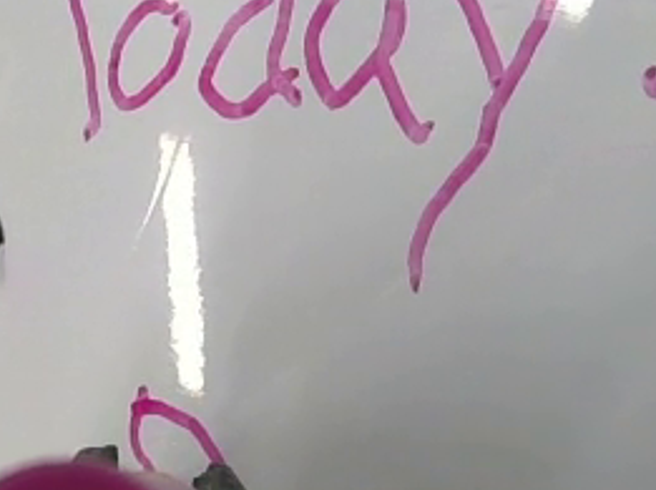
Q1. How far is the spot at pixel [147, 64] from where the picture was taken? Report lengths in millimetres. Digits only.
A1. 177

Q2. How far is the spot at pixel [360, 312] from where the picture was taken? Report lengths in millimetres. Digits only.
A2. 171

Q3. How far is the spot at pixel [393, 91] from where the picture was taken? Report lengths in millimetres. Digits only.
A3. 164

Q4. How far is the spot at pixel [287, 237] from where the picture was taken? Report lengths in millimetres. Digits only.
A4. 173

Q5. How far is the spot at pixel [541, 204] from where the picture was taken? Report lengths in millimetres. Digits only.
A5. 159

